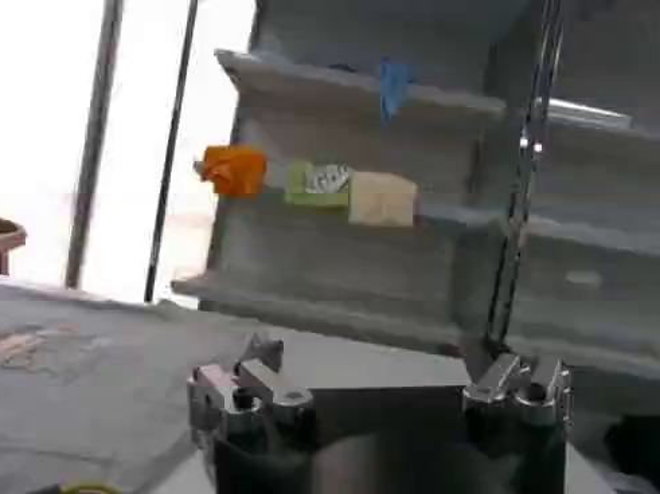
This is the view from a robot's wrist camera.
Measured from the camera, the spot at 31,208 is 2.03 metres away.
Measured from the camera, the spot at 624,106 is 1.32 metres away.
Measured from the camera, the spot at 325,317 is 1.30 metres away.
Measured from the camera, the spot at 86,453 is 0.34 metres away.
Measured from the camera, the spot at 472,102 is 1.30 metres away.
